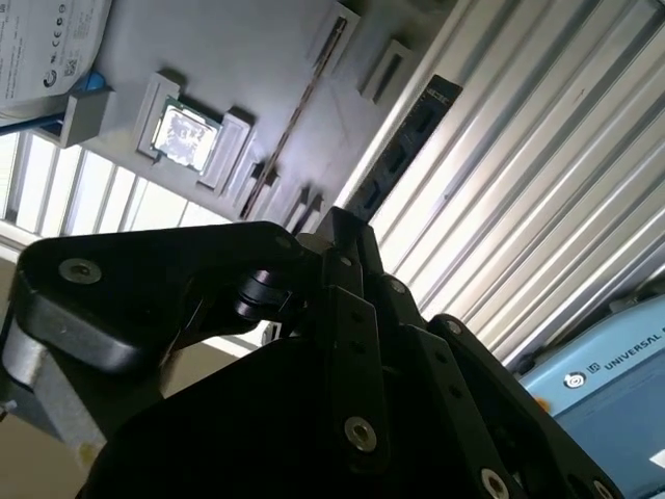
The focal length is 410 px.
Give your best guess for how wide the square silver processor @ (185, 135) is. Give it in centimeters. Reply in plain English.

My estimate is 3.5 centimeters.

